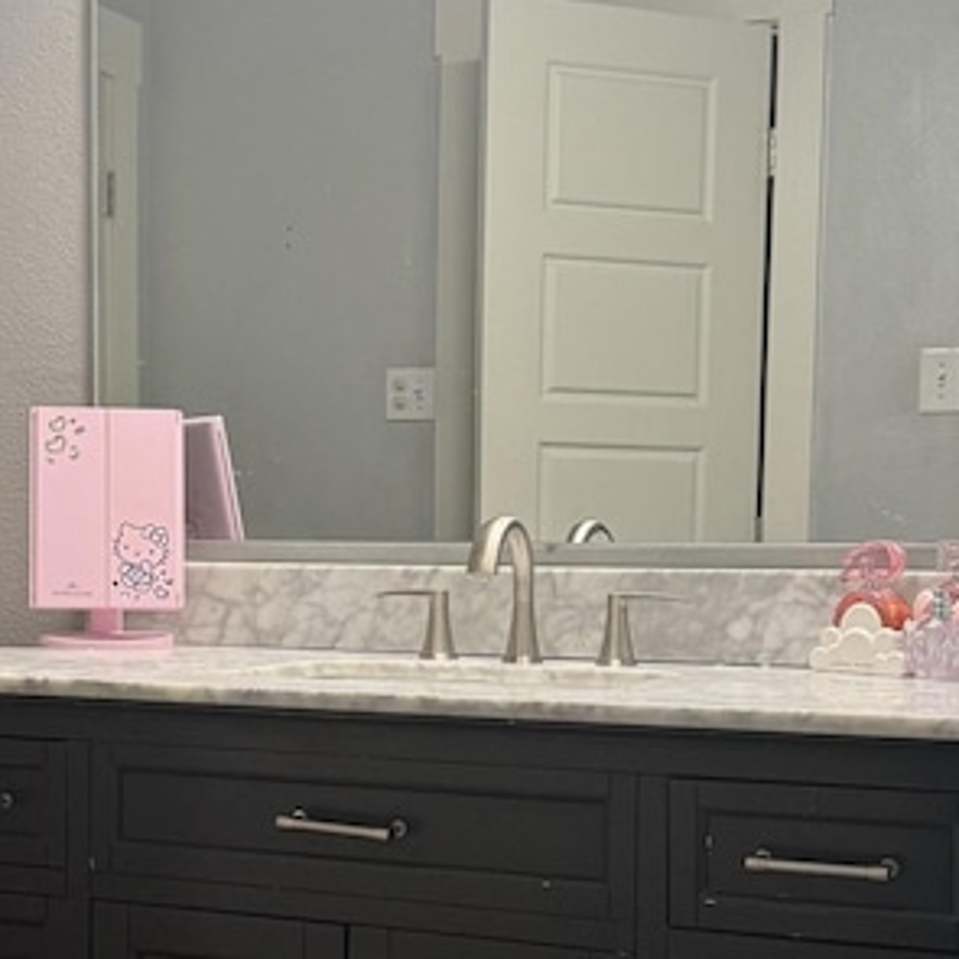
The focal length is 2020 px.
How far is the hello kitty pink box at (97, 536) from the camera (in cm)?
246.7
